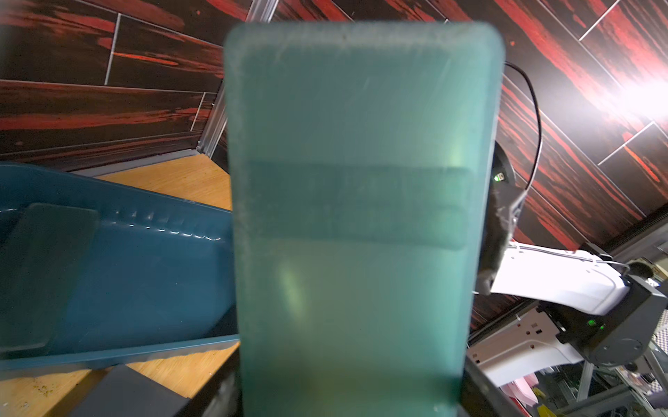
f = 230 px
Compute the depth of point (159,182) in camera coordinates.
approximately 508 mm
farther from camera: point (280,15) or point (202,361)?
point (280,15)
Estimate the real-world distance between point (93,132) and point (599,314).
approximately 821 mm
Depth estimate for point (107,188), please.
approximately 346 mm
Depth of point (592,60) from the viewer?
approximately 480 mm
Calculate the distance from point (159,182) to point (592,60).
approximately 942 mm
Tell me how far it is between point (202,361) and point (280,15).
approximately 688 mm
Camera distance of point (93,132)?
approximately 404 mm
